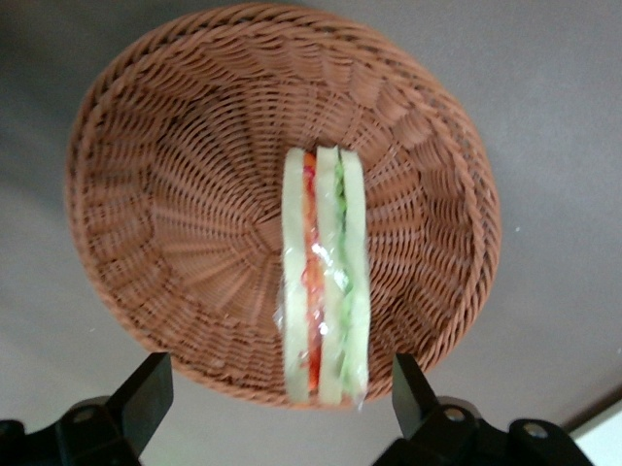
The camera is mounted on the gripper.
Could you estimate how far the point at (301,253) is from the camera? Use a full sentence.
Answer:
The distance between the camera and the point at (301,253) comes out to 217 mm.
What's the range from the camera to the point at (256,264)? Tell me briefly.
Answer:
The camera depth at the point at (256,264) is 304 mm.
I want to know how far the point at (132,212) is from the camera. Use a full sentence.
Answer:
Measured from the camera, the point at (132,212) is 293 mm away.
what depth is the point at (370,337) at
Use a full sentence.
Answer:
In this image, the depth of the point at (370,337) is roughly 314 mm.
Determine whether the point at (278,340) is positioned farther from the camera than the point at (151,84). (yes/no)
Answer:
yes
